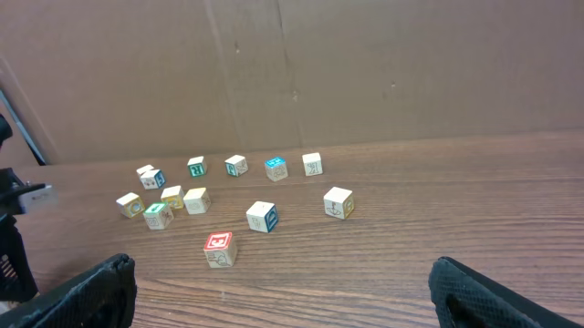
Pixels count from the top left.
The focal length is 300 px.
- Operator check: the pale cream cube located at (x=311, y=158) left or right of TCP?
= right
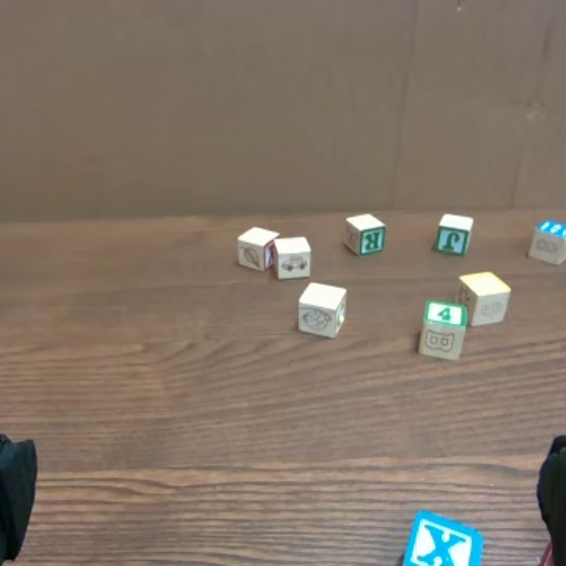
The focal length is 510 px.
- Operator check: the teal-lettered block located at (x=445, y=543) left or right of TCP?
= right
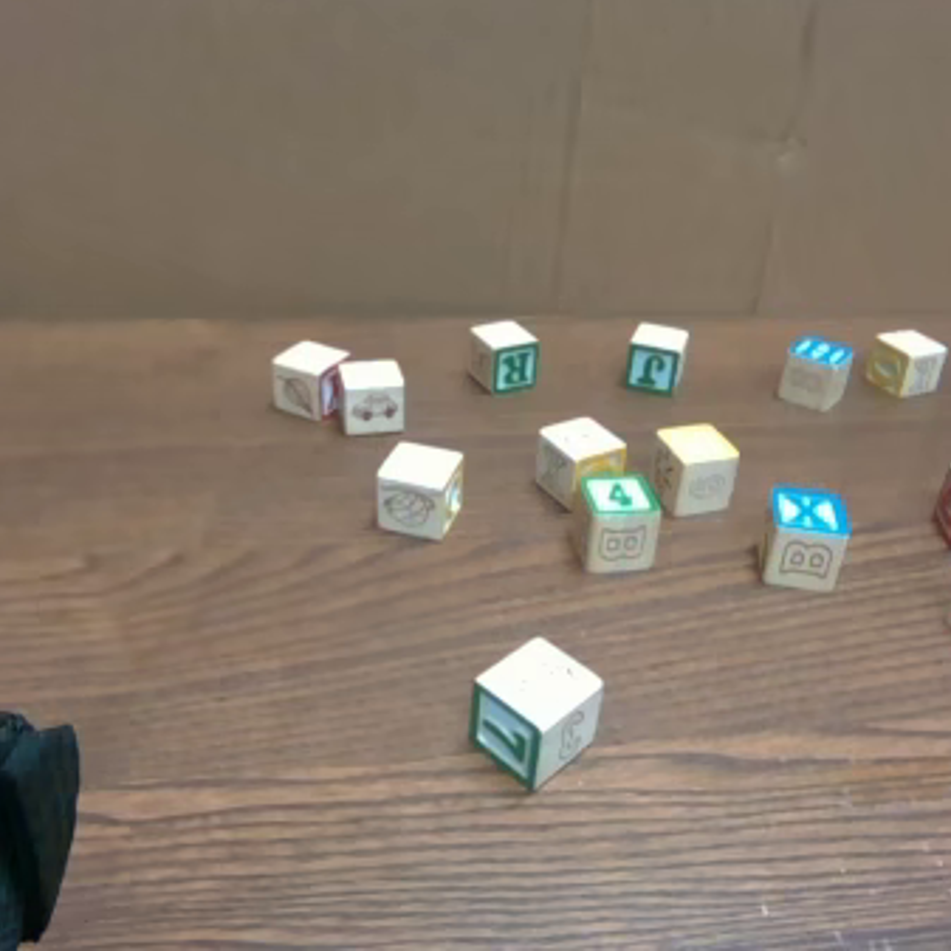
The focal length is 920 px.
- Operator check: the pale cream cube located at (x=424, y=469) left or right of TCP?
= left
